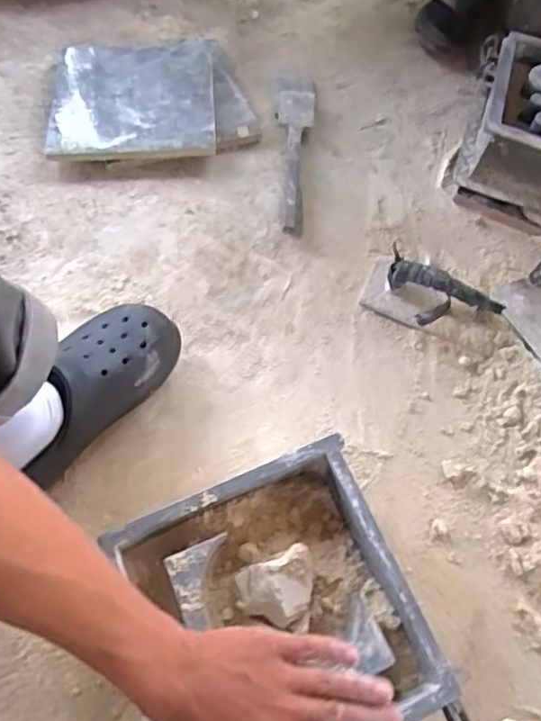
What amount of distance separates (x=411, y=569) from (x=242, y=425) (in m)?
0.24

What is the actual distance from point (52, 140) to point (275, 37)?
465 millimetres

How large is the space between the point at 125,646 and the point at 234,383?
0.39 metres

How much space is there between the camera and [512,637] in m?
0.68

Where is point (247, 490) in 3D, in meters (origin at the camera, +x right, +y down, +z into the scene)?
(-0.022, 0.115, 0.566)

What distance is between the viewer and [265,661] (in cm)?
46.8

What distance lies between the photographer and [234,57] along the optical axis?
1.02m

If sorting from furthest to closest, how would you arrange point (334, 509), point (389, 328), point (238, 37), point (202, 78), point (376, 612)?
point (238, 37) → point (202, 78) → point (389, 328) → point (334, 509) → point (376, 612)

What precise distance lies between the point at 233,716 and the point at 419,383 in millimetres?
453

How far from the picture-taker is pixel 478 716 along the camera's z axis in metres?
0.63

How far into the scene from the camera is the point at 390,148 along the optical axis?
954 mm

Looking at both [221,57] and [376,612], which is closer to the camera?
[376,612]

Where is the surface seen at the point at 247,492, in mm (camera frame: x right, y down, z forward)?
(-22, 119, 573)

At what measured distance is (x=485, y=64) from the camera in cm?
95.4

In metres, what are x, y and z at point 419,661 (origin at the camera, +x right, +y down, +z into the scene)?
(0.119, 0.241, 0.524)

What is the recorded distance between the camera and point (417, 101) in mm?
1017

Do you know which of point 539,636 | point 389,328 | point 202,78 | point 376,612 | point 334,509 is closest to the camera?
point 376,612

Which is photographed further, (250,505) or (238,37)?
(238,37)

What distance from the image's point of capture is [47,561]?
0.34m

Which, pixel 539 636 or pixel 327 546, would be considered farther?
pixel 539 636

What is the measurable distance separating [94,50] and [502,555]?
0.94 meters

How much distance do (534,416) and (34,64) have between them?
91.9 cm

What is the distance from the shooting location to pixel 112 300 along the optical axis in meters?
0.78
